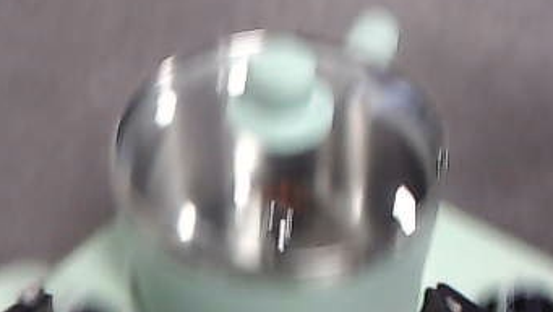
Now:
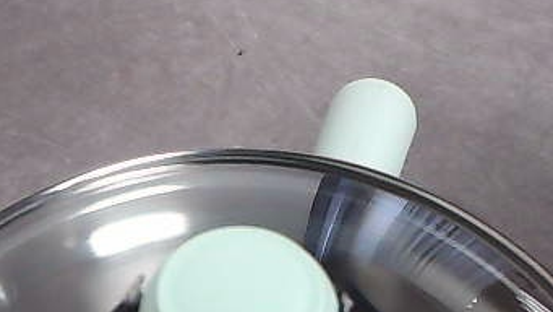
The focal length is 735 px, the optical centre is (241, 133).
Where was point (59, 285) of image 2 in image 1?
[209, 81]
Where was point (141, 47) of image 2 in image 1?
[240, 9]
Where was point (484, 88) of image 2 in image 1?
[480, 42]
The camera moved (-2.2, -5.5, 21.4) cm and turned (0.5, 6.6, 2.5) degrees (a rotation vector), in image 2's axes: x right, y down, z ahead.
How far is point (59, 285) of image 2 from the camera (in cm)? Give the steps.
In image 1: (209, 81)
Lens distortion: small
Without the rotation = (209, 81) rotated by (-0.5, -6.6, -2.5) degrees = (121, 90)
Shift in y = 90 - 285 = -195 px
Pixels from centre = 90 - 133 = -43 px
Depth = (focal length * move down - pixels from centre * move ahead) / shift = (735 * (-5.5) - (-43) * 21.4) / (-195) = (-4042.5 - (-920.2)) / (-195) = -3122.3 / (-195) = 16.0 cm
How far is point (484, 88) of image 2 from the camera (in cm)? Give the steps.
In image 1: (480, 42)
Lens distortion: small
Without the rotation = (480, 42) rotated by (-0.5, -6.6, -2.5) degrees = (385, 43)
Shift in x = 385 - 484 = -99 px
Pixels from centre = 385 - 241 = 144 px
Depth = (focal length * move right - pixels from centre * move ahead) / shift = (735 * (-2.2) - 144 * 21.4) / (-99) = (-1617 - 3081.6) / (-99) = -4698.6 / (-99) = 47.5 cm
